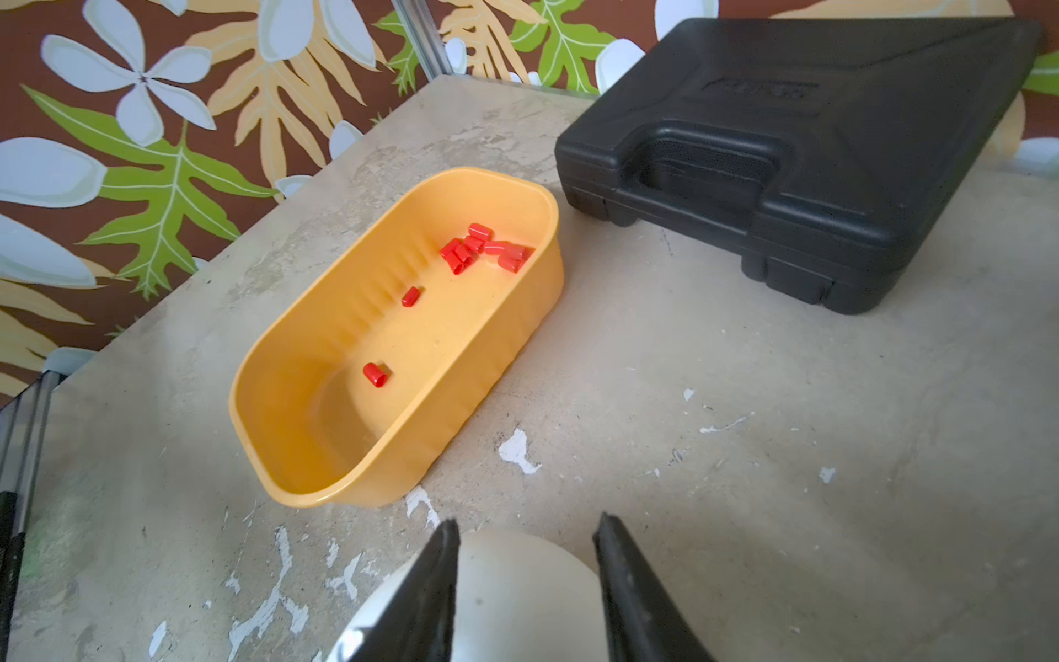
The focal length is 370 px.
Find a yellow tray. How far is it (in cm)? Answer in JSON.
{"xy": [340, 439], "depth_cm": 28.6}
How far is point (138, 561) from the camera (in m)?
0.294
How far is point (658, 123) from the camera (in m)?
0.263
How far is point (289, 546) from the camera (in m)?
0.256
